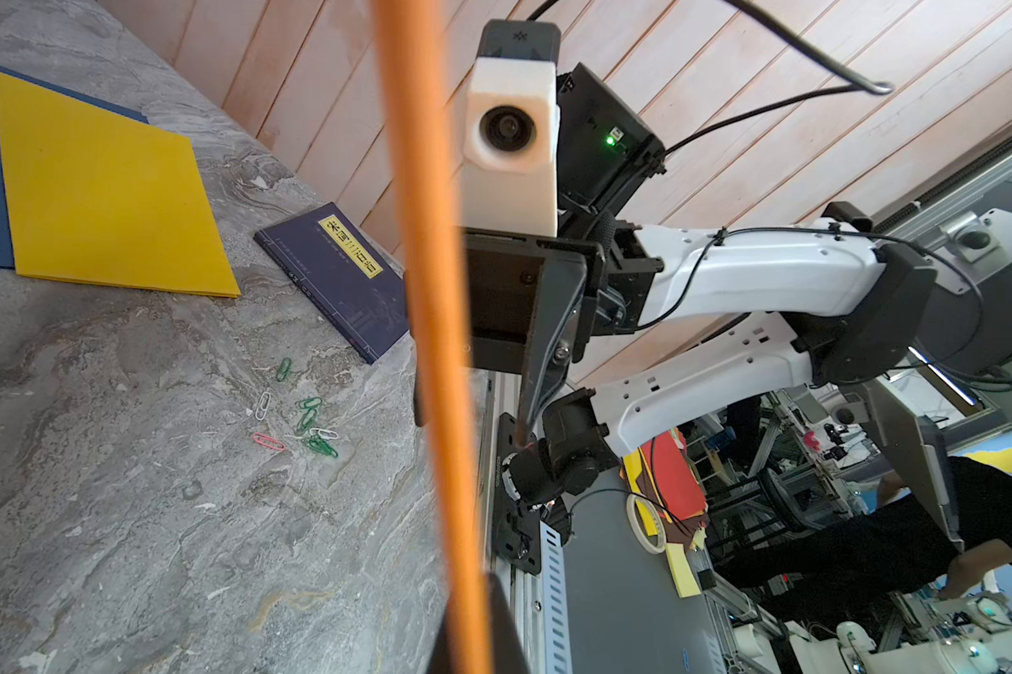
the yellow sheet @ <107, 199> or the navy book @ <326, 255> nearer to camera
the yellow sheet
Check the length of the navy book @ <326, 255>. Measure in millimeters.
approximately 179 millimeters
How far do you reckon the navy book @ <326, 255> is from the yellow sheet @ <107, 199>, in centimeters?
approximately 19.8 centimeters
